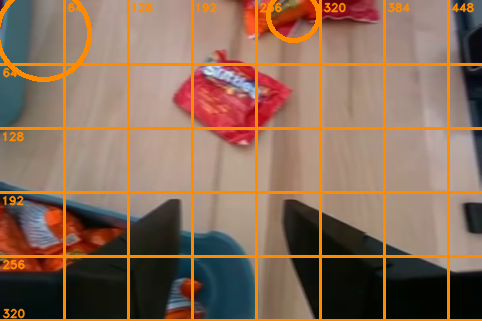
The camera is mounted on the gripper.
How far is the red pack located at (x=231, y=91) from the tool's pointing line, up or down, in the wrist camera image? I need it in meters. Up: 0.027 m
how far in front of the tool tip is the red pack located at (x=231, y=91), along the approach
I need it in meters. Approximately 0.171 m
